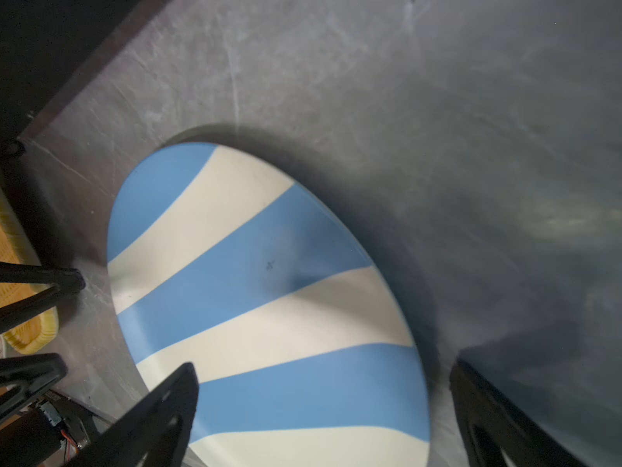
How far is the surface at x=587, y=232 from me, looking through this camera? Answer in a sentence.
The distance between the camera and the surface at x=587, y=232 comes out to 0.068 meters.
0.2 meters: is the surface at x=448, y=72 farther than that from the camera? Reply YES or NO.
NO.
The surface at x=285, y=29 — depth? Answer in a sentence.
From where the picture was taken, the surface at x=285, y=29 is about 0.093 meters away.
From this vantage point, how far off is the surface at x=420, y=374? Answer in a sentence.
The picture puts the surface at x=420, y=374 at a depth of 0.097 meters.
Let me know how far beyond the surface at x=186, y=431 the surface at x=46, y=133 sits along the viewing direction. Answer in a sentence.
The surface at x=46, y=133 sits deeper in the scene than the surface at x=186, y=431, by 0.109 meters.
